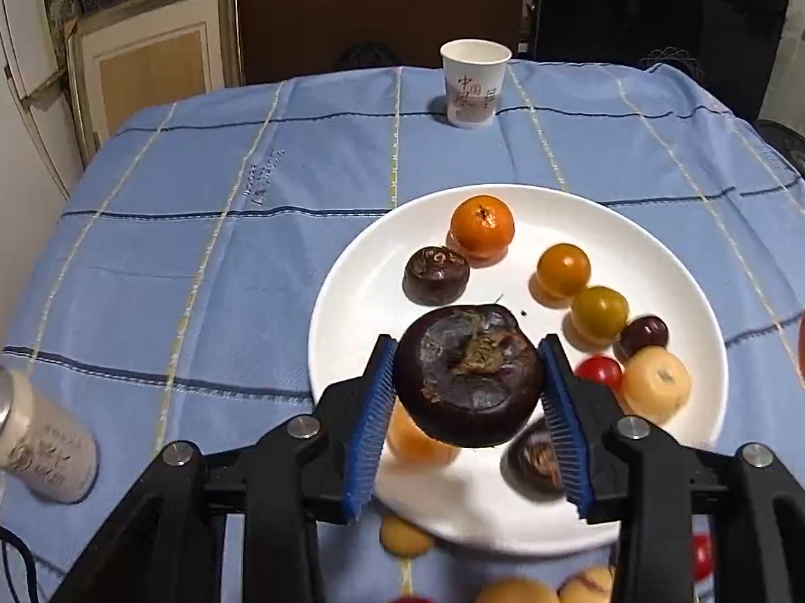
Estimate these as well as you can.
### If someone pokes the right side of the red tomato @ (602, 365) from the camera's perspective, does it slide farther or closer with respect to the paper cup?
Closer

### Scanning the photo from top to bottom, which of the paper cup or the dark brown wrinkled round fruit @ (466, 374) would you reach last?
The dark brown wrinkled round fruit

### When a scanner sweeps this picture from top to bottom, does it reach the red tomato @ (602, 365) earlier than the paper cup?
No

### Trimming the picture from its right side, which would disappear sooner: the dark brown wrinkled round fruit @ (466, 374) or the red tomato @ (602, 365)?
The red tomato

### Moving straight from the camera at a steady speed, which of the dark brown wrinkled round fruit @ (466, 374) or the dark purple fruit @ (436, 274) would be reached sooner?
The dark brown wrinkled round fruit

